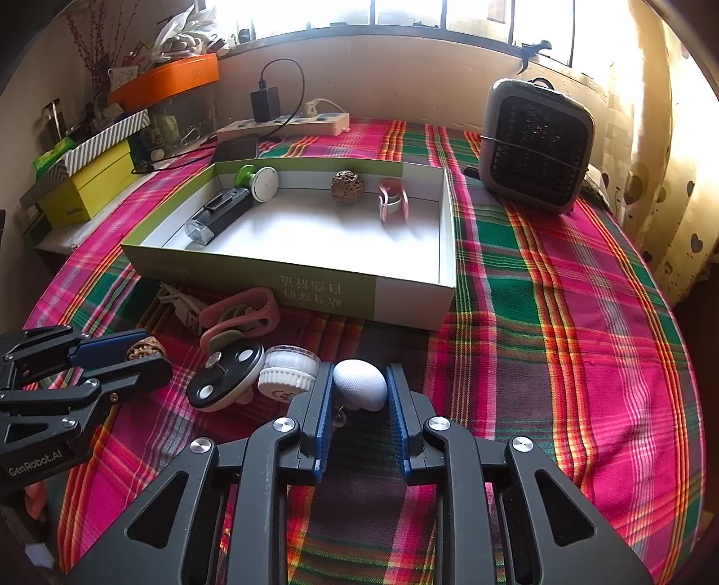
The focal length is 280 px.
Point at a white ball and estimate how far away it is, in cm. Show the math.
Position in the image: (360, 384)
Edges: (334, 383), (386, 386)
Span in the image = sqrt((386 - 334)^2 + (386 - 383)^2) = 52 px
Physical span: about 2.1 cm
Depth = focal length * physical span / span in the image = 280 * 2.1 / 52 = 11.3 cm
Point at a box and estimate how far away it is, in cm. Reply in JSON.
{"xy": [328, 257], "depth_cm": 18.9}
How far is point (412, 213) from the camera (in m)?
0.22
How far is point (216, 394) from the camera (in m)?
0.10
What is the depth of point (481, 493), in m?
0.05
